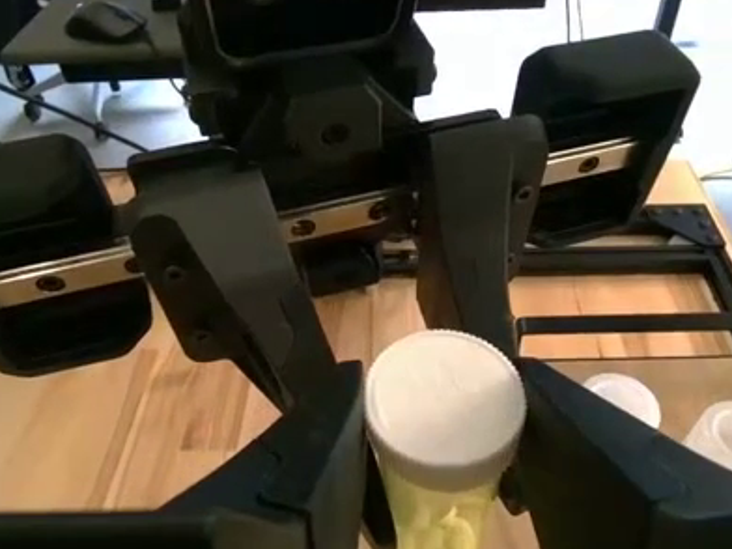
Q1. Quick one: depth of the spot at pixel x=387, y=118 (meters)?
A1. 0.145 meters

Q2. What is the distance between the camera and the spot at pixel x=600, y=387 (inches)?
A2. 9.3 inches

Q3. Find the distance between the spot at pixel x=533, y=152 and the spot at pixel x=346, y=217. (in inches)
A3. 1.9 inches

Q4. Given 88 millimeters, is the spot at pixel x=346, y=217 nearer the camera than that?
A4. No

